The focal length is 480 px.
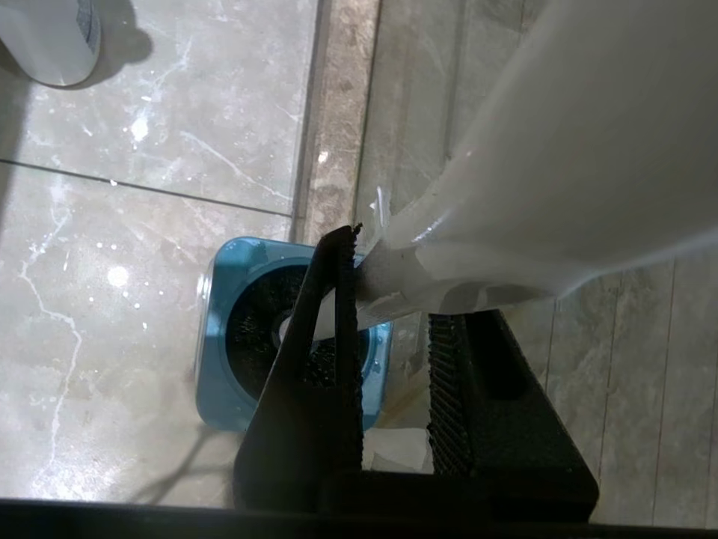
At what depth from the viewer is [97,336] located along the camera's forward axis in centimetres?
37.9

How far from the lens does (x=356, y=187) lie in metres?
0.406

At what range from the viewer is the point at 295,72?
0.443 meters

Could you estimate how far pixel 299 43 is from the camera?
1.458 ft

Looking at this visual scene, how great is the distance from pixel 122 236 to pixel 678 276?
1.988 ft

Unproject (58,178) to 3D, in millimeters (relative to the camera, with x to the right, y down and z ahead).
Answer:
(-235, -71, 371)

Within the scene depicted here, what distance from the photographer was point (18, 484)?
1.175 ft

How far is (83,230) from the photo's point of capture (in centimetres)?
37.6

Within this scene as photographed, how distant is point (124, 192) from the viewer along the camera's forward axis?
38.8 cm

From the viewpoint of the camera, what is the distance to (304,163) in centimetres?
42.4

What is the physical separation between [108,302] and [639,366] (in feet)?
1.823

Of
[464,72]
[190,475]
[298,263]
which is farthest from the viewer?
[464,72]

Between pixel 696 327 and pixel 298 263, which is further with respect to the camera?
pixel 696 327

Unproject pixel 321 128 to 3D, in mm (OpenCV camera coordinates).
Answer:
(-30, -116, 399)

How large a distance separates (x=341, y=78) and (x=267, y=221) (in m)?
0.137

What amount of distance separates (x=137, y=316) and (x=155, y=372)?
0.049 metres

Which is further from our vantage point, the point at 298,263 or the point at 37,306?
the point at 37,306

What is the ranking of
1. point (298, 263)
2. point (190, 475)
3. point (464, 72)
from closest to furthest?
point (298, 263), point (190, 475), point (464, 72)

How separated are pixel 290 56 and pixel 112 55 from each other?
15.0cm

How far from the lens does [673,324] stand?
57.7 cm

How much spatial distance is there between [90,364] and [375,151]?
0.290 meters

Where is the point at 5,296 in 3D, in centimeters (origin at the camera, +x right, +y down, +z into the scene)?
(-26.8, 2.0, 35.7)

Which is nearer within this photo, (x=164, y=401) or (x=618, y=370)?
(x=164, y=401)
